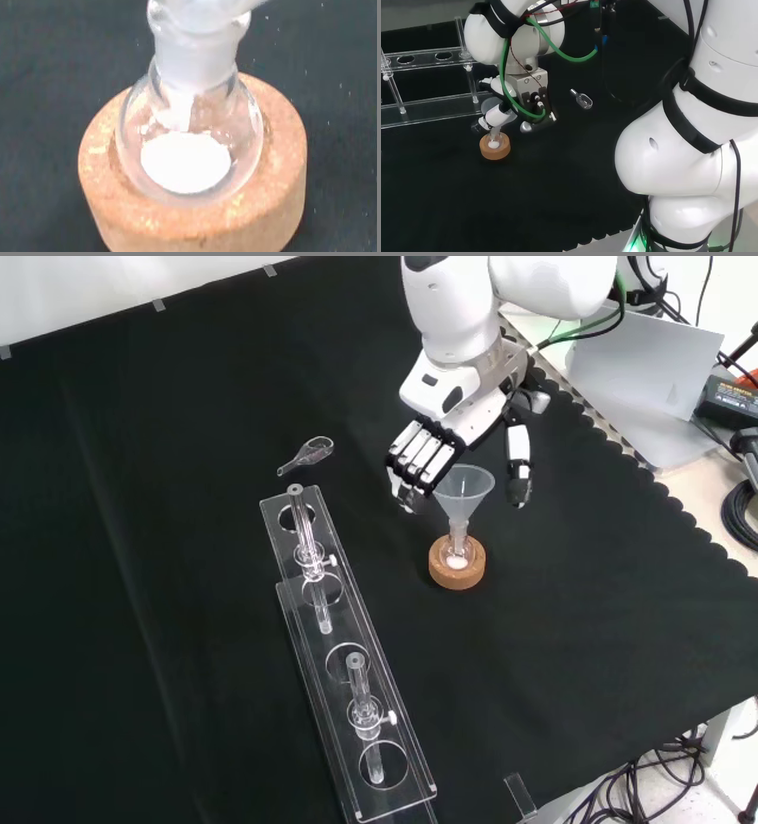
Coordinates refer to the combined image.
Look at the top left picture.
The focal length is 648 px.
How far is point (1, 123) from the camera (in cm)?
28.5
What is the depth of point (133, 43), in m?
0.307
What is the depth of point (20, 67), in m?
0.307
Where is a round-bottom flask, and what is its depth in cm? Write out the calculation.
Position in the image: (190, 138)
Edge pixels: (127, 97), (262, 117)
Span in pixels = √((262 − 127)² + (117 − 97)²) = 136 px
Physical span ≈ 4.5 cm
Distance from the camera = focal length × physical span / span in pixels = 648 × 4.5 / 136 = 21.4 cm
